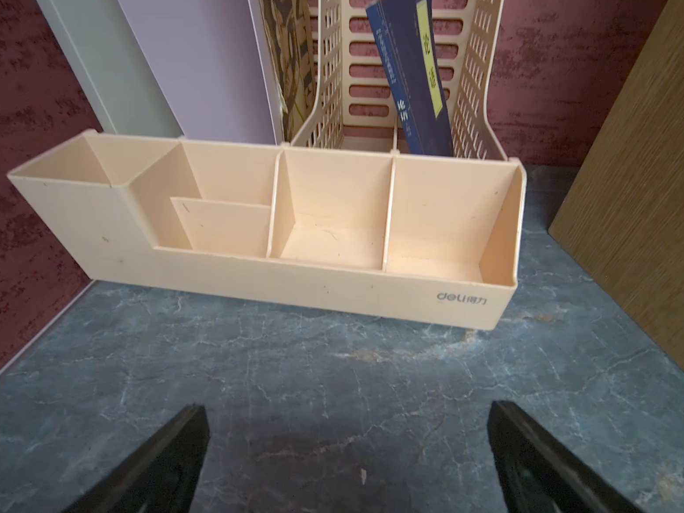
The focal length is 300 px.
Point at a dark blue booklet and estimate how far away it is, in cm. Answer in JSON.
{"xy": [405, 70], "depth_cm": 22.7}
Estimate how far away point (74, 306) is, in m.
0.232
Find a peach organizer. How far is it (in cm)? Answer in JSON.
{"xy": [249, 280], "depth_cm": 21.4}
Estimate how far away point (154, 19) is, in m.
0.190
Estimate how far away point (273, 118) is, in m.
0.223
